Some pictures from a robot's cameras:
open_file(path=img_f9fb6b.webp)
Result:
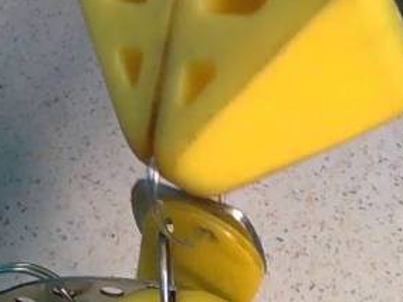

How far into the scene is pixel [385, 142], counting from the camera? 0.378 metres
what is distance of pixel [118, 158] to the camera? 0.347 metres
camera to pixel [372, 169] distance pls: 0.362 metres
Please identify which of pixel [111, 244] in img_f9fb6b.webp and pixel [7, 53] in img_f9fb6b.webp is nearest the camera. Pixel [111, 244] in img_f9fb6b.webp
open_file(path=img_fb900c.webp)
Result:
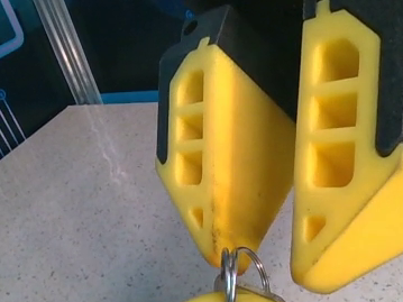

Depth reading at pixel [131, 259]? 0.453 metres
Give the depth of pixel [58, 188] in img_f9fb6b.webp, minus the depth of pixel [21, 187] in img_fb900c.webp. -0.318 metres
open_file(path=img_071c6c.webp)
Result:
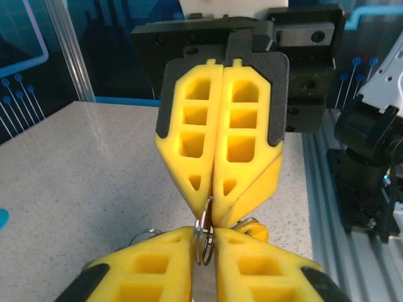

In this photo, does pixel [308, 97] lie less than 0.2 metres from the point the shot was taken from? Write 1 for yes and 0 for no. 1
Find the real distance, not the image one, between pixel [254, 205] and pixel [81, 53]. 0.853 metres
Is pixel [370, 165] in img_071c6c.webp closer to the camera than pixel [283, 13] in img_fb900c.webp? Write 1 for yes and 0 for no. 0
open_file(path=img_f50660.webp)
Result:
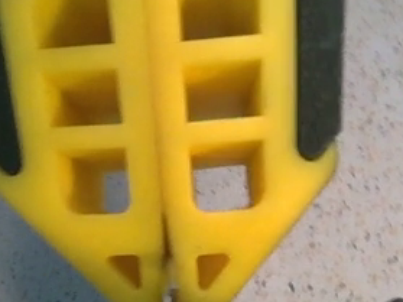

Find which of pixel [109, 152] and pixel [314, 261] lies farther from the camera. Pixel [314, 261]
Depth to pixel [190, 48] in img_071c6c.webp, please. 0.115 metres
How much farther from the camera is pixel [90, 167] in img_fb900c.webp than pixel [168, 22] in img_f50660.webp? 0.572 metres
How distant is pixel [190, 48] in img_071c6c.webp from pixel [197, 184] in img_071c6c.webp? 0.065 metres
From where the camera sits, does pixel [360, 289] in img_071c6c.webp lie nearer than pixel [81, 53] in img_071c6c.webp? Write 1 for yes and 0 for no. 1
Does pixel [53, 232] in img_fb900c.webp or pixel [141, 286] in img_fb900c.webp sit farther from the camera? Pixel [53, 232] in img_fb900c.webp
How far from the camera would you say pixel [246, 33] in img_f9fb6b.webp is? 0.067 metres
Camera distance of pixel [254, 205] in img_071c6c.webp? 0.099 metres
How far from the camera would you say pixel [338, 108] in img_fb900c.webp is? 0.095 metres
